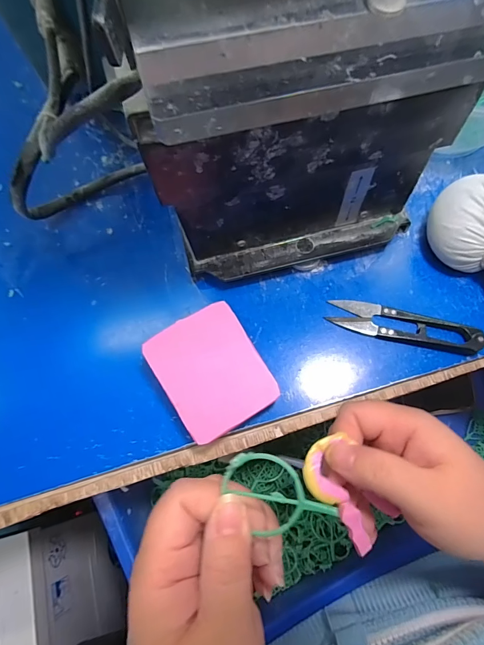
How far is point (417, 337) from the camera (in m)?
0.235
